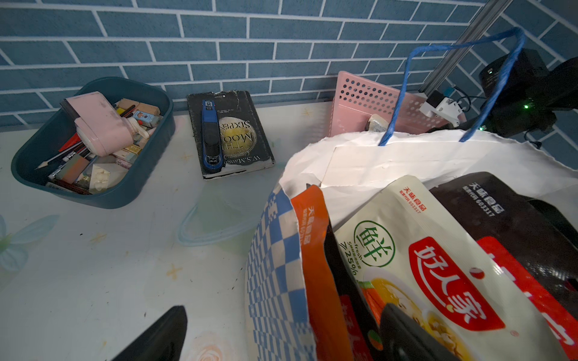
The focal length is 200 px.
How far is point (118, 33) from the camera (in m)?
0.343
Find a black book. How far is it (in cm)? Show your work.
Location: (247, 155)
Endpoints: (195, 138), (261, 124)
Apparent size = √((261 − 195)² + (138 − 124)²) = 67 px
Actual size ≈ 14.5 cm
Distance from the camera = focal length × actual size / apparent size = 200 × 14.5 / 67 = 43.3 cm
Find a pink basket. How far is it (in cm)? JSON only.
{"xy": [364, 98], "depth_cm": 55.5}
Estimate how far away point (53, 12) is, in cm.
30.2
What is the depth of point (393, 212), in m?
0.197
